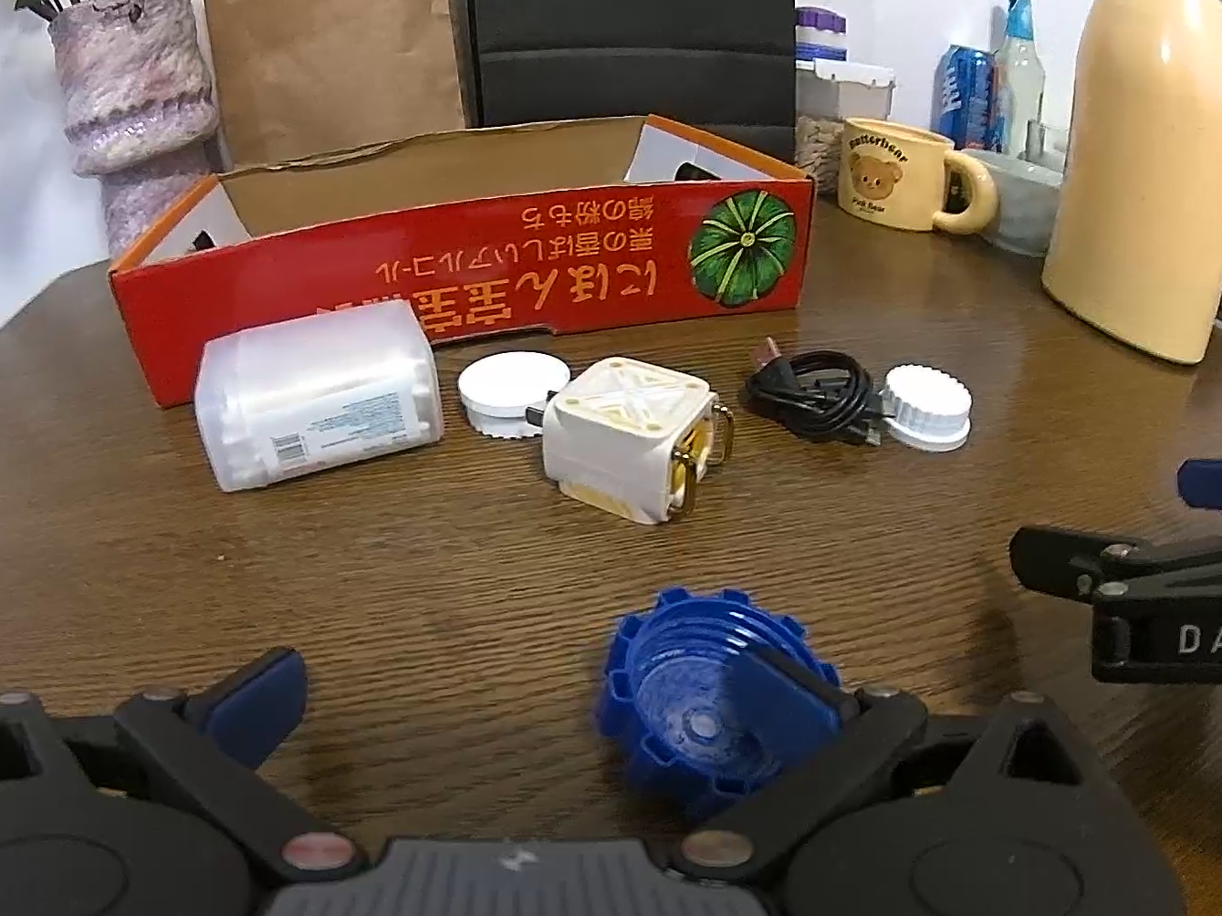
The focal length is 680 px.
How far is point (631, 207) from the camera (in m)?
0.275
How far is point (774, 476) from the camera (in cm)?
22.1
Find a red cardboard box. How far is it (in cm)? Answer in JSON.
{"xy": [588, 223], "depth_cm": 27.6}
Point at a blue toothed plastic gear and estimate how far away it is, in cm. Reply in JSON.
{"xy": [705, 722], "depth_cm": 13.2}
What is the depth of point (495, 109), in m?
0.451
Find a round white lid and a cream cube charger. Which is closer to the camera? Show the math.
Round white lid: pixel (927, 405), depth ~ 22.3 cm
Cream cube charger: pixel (633, 433), depth ~ 18.9 cm
Compare the depths: 18.9 < 22.3
Closer: cream cube charger
